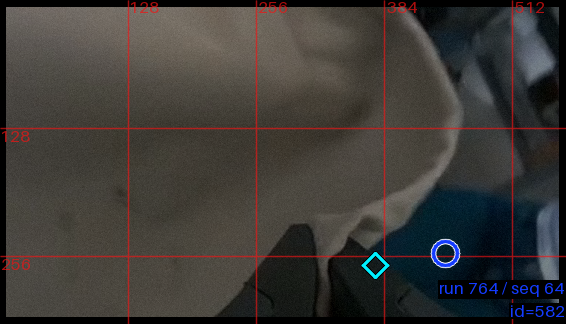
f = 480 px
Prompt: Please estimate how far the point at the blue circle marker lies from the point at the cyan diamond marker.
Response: 85.2 centimeters

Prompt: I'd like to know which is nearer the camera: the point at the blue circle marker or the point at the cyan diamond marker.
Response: The point at the cyan diamond marker

